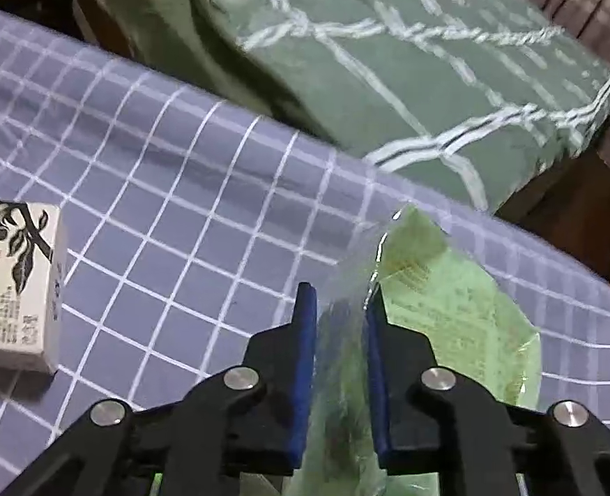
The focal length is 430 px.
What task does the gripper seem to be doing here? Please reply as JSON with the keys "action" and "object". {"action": "grasping or handling", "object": "green plastic packet"}
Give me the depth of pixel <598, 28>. about 1.907 meters
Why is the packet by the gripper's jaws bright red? It's actually light green.
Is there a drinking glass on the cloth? No, there is no drinking glass in view.
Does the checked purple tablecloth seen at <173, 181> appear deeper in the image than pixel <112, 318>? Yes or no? yes
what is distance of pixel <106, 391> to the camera about 0.168 meters
